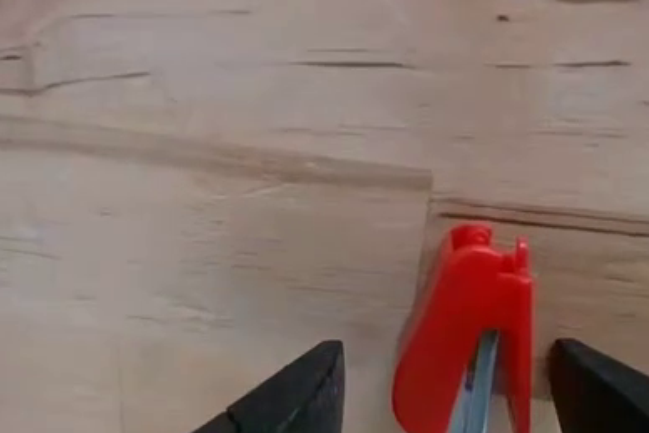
I need to move sideways to line up with the red stapler seen at (469, 343), and the move is 0.1 cm to the right.
